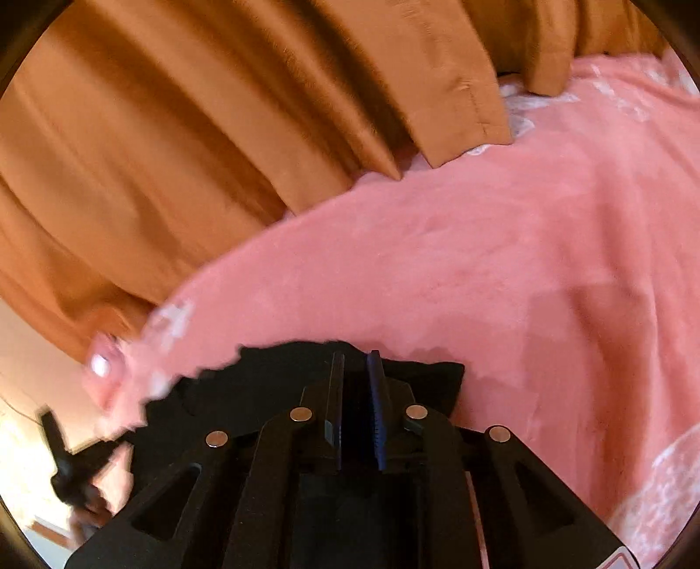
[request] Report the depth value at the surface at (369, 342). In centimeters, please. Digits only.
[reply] 18.8
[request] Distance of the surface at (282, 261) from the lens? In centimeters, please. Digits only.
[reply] 32.0
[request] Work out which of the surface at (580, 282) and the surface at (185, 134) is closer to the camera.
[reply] surface at (580, 282)
